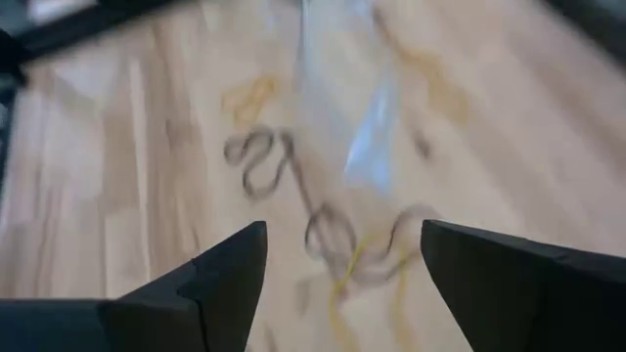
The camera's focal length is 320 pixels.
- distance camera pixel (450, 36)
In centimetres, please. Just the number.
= 38.9
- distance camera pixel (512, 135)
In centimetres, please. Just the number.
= 31.8
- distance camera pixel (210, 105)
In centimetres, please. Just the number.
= 40.8
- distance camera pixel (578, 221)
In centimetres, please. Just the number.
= 27.2
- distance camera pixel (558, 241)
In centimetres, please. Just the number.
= 26.8
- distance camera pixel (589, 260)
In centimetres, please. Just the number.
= 6.0
